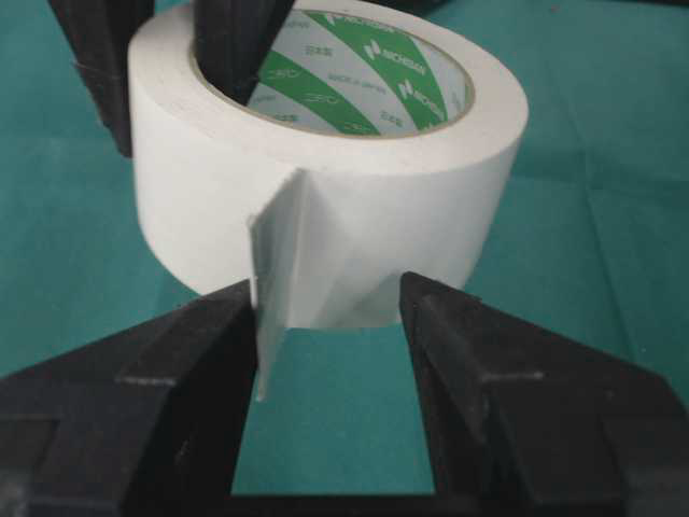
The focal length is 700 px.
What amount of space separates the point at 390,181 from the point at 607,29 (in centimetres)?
49.7

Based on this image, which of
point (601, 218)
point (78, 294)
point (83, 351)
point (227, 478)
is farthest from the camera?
point (601, 218)

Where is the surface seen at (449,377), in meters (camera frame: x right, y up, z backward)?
(0.017, -0.017, -0.108)

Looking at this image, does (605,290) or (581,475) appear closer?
(581,475)

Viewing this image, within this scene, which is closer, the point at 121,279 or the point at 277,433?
the point at 277,433

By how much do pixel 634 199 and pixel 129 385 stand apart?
396mm

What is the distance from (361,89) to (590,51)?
0.389m

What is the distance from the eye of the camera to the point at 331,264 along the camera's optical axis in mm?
138

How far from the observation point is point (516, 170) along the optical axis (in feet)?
1.422

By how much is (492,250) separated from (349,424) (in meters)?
0.136

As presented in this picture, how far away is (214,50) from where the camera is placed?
153 millimetres

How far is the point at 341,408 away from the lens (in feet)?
1.041

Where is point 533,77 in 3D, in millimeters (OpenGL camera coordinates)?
(138, 137, -502)

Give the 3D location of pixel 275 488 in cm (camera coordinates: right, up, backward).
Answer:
(-2.7, -9.1, -29.1)

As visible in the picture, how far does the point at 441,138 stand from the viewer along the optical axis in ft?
0.472

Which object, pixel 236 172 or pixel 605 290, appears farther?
pixel 605 290

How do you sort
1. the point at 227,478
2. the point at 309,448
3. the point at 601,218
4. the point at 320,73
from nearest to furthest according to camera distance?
the point at 227,478 < the point at 320,73 < the point at 309,448 < the point at 601,218

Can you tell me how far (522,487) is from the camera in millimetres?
77

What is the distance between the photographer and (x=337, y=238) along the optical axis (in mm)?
133

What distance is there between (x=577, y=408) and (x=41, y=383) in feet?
0.214

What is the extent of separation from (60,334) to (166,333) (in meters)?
0.249

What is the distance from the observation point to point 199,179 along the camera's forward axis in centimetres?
14.2

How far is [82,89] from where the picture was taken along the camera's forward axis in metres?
0.459
